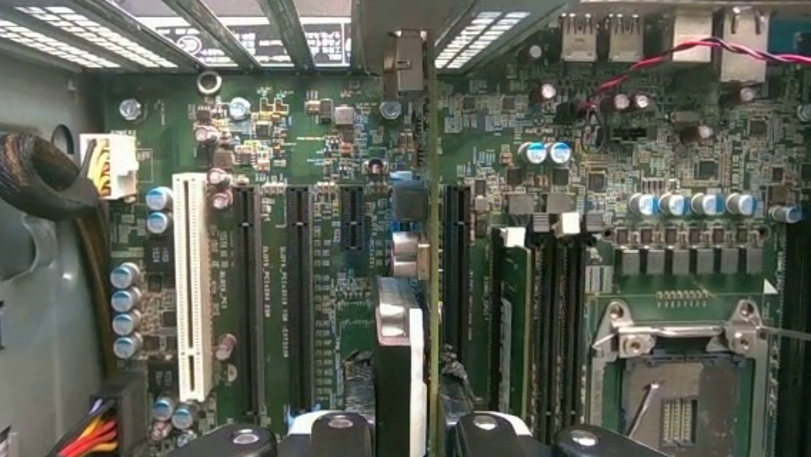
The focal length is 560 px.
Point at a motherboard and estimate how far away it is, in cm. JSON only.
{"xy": [611, 249], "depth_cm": 22.7}
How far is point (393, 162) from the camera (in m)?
0.221
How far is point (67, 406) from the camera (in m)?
0.199
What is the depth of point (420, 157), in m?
0.220
